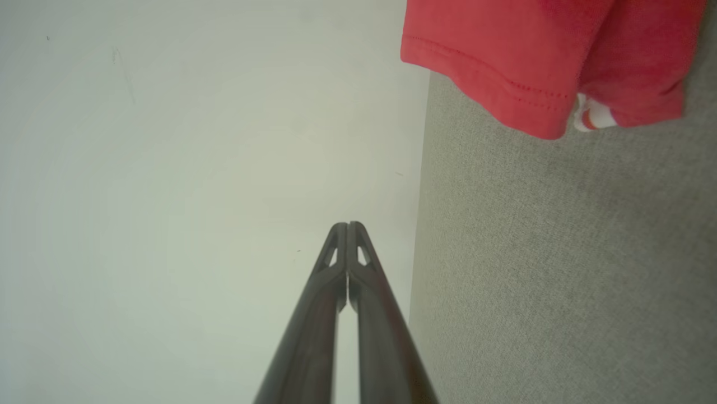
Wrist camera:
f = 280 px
| the spot at pixel (153, 230) vs the spot at pixel (247, 25) farther | the spot at pixel (153, 230) |
| the spot at pixel (111, 83) depth (from camera) | 495 mm |
| camera depth of the spot at pixel (229, 109) | 524 mm |
| est. distance the spot at pixel (231, 375) to the spot at pixel (229, 109) | 742 mm |
